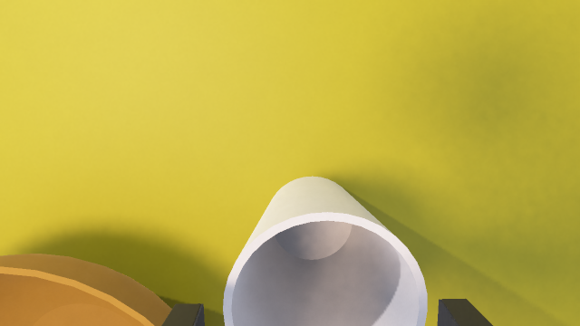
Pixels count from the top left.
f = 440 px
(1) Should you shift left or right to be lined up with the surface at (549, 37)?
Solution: right
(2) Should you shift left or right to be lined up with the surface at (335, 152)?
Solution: right
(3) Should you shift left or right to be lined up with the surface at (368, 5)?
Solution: right
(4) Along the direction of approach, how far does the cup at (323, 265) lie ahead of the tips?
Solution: 0.10 meters
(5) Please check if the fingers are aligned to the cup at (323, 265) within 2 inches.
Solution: yes
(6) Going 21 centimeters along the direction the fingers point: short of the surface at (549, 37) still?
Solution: no
